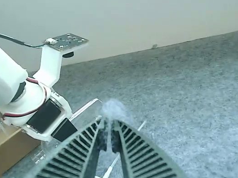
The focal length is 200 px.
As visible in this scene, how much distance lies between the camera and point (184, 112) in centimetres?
27.8

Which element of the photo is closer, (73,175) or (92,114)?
(73,175)

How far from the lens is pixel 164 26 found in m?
0.422

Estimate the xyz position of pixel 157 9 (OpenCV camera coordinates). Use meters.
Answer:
(0.076, -0.158, 0.403)

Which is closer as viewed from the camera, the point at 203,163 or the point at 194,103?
the point at 203,163

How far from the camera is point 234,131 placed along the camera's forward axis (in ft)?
0.774

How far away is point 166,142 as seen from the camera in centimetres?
24.8

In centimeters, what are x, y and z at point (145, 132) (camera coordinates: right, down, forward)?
(3.4, 5.7, 26.8)

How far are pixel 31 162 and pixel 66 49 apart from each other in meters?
0.169

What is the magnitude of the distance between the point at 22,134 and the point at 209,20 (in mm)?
391

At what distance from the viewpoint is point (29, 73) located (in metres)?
0.509

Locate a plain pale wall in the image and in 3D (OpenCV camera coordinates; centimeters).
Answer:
[154,5], at (7.0, -16.5, 39.9)

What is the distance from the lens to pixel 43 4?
41.4 cm

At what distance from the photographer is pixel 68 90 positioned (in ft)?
1.317

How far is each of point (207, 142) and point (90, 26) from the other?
0.323 m

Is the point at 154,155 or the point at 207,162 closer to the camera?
the point at 154,155

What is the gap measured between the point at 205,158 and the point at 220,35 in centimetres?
29.4

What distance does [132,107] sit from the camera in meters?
0.314
